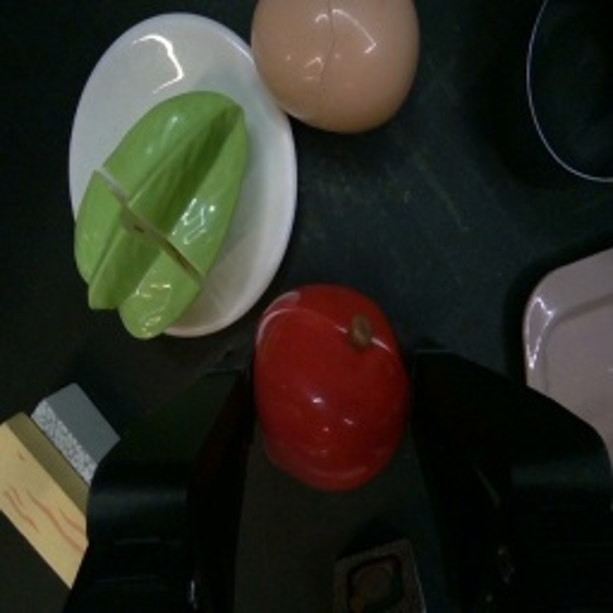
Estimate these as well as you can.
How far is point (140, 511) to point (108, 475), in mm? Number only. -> 9
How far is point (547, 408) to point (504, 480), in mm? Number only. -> 19
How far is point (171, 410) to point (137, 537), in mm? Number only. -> 26
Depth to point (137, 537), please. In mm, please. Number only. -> 70
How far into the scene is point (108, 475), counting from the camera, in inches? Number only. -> 2.8
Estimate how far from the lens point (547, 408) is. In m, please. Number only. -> 0.084
